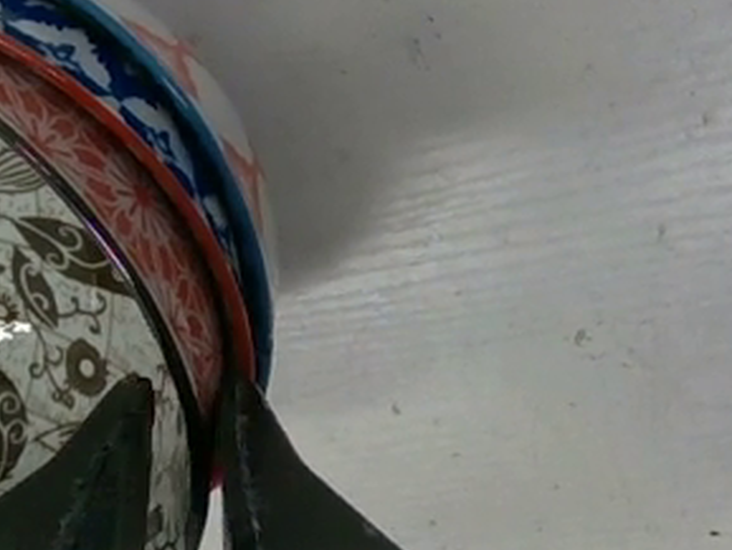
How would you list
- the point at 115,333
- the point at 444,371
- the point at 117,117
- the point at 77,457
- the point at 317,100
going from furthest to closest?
1. the point at 444,371
2. the point at 317,100
3. the point at 115,333
4. the point at 117,117
5. the point at 77,457

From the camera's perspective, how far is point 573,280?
0.200m

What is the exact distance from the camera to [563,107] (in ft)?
0.608

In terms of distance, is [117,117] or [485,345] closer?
[117,117]

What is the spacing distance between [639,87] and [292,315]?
0.280 feet

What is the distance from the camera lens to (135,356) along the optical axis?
0.170 m

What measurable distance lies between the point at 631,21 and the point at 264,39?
0.220 ft

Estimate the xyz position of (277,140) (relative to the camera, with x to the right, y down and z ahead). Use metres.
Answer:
(-0.018, -0.027, 0.201)

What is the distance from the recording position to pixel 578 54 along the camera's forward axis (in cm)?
18.0

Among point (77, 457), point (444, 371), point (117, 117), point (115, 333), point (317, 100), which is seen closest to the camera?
point (77, 457)

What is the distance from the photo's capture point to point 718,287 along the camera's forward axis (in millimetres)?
193

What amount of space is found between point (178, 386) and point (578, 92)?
9.6cm

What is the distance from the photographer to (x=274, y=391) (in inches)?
9.02

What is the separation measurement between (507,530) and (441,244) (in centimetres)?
7.2

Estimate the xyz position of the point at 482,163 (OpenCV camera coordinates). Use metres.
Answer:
(0.022, -0.021, 0.193)

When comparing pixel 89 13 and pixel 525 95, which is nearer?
pixel 89 13

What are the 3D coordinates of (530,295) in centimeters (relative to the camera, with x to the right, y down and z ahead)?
(3.2, 0.4, 20.3)

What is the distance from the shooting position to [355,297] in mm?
213

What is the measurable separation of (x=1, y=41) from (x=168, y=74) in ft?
0.088

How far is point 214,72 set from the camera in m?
0.198

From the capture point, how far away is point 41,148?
0.119 metres

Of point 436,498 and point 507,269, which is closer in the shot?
point 507,269

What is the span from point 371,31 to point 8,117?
86 millimetres
